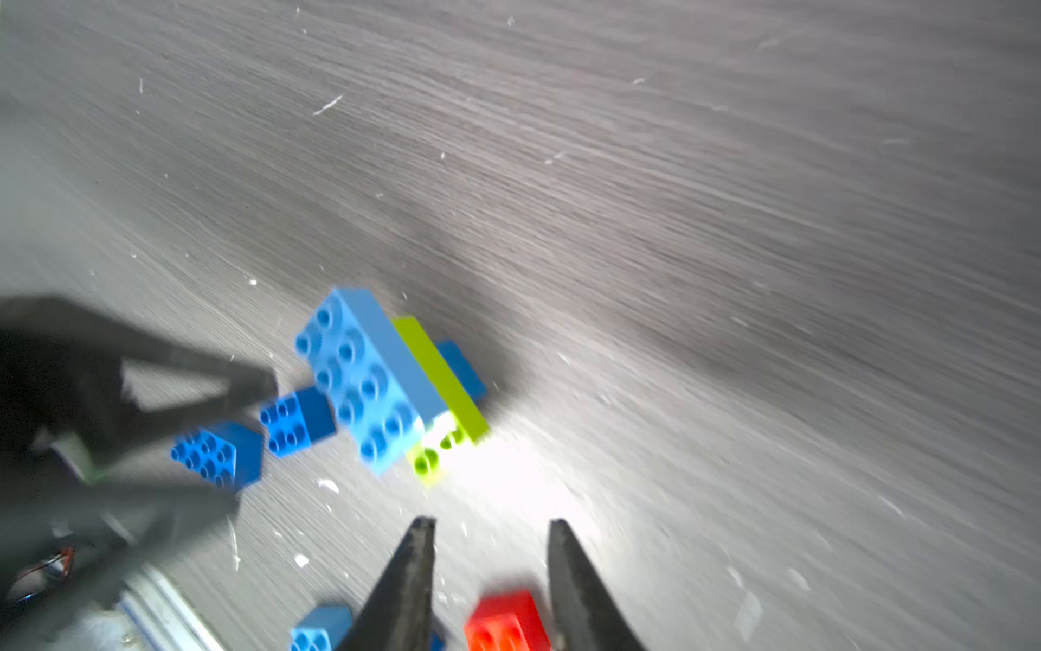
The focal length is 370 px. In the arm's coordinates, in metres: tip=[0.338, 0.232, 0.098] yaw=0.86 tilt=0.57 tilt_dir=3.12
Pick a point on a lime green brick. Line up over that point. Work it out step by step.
Lime green brick: pixel (435, 455)
Spot straight below the gripper: (575, 438)
Error right in the picture: about -0.049 m
Error up in the picture: about 0.000 m
Picture right, in the arm's axes = (cos(yaw), sin(yaw)) = (cos(0.86), sin(0.86)) = (0.652, 0.758)
Picture up, in the arm's axes = (-sin(yaw), cos(yaw)) = (-0.758, 0.652)
Move = error right * picture right + error up * picture up = -0.049 * (0.652, 0.758) + 0.000 * (-0.758, 0.652) = (-0.032, -0.037) m
Goal = tip + move = (0.338, 0.232) + (-0.032, -0.037) = (0.306, 0.195) m
Length of the move = sqrt((-0.032)^2 + (-0.037)^2) = 0.049 m
Lined up before moving (within 0.02 m)? 0.049 >= 0.02, so no
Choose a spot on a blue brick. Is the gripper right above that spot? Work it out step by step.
Blue brick: pixel (298, 419)
Spot straight below the gripper: (575, 438)
Error right in the picture: about -0.156 m
Error up in the picture: about -0.004 m
Picture right, in the arm's axes = (cos(yaw), sin(yaw)) = (cos(0.86), sin(0.86)) = (0.652, 0.758)
Picture up, in the arm's axes = (-sin(yaw), cos(yaw)) = (-0.758, 0.652)
Move = error right * picture right + error up * picture up = -0.156 * (0.652, 0.758) + (-0.004) * (-0.758, 0.652) = (-0.099, -0.121) m
Goal = tip + move = (0.338, 0.232) + (-0.099, -0.121) = (0.239, 0.111) m
Length of the move = sqrt((-0.099)^2 + (-0.121)^2) = 0.156 m
Lined up (within 0.02 m)? 0.156 >= 0.02, so no
